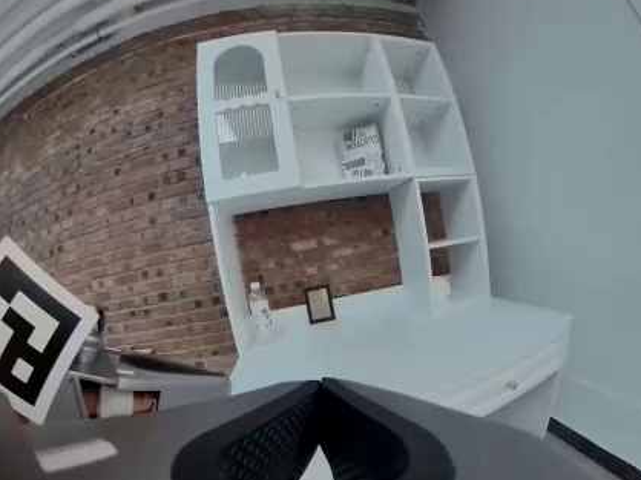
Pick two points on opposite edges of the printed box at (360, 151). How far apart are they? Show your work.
Physical size ≈ 16.4 cm
Edges: (341, 155), (381, 148)
Apparent size = sqrt((381 - 341)^2 + (155 - 148)^2) = 41 px
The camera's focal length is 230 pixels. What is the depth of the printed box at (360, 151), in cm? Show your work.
Depth = focal length * physical size / apparent size = 230 * 16.4 / 41 = 92.0 cm
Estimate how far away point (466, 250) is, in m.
0.893
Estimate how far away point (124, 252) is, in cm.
90.8
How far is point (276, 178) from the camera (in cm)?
67.8
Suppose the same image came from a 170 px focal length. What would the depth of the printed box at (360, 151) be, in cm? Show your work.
Depth = focal length * physical size / apparent size = 170 * 16.4 / 41 = 68.0 cm
